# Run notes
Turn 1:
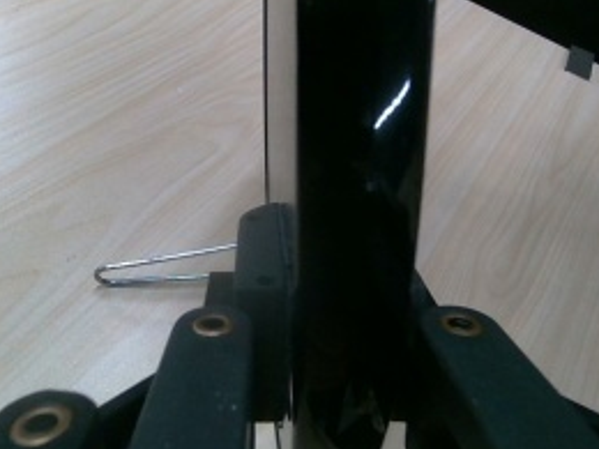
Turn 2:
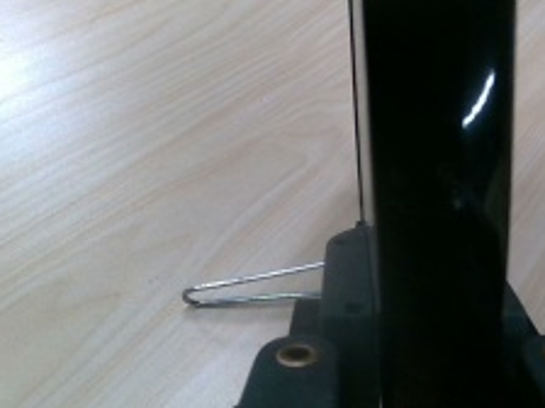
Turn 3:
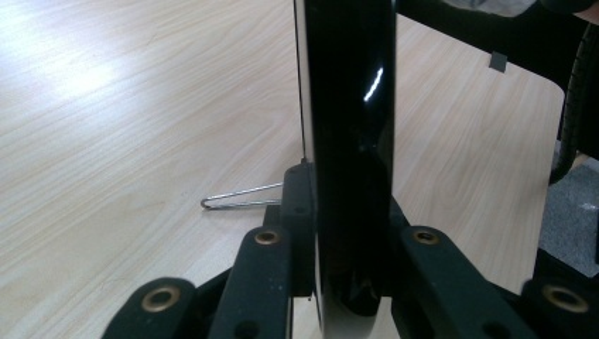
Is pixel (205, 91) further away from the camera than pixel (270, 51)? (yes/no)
no
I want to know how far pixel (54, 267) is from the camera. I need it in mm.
177 millimetres
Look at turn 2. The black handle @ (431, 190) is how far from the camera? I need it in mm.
59 millimetres
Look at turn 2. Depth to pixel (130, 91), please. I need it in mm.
307 millimetres
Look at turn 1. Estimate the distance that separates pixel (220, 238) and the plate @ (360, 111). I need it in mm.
187 millimetres
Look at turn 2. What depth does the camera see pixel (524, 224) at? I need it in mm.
255 millimetres
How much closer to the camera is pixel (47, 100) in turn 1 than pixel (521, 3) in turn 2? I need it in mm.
141 millimetres
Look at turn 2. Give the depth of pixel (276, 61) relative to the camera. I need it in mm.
333 millimetres
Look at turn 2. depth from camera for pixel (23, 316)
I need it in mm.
215 millimetres
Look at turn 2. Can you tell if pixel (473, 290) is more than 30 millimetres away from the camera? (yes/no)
yes
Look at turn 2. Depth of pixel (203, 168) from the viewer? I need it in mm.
270 millimetres
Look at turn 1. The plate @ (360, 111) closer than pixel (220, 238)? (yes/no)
yes
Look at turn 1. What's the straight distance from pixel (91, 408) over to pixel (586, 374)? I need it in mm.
246 millimetres
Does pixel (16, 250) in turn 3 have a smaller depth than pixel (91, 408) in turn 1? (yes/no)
no
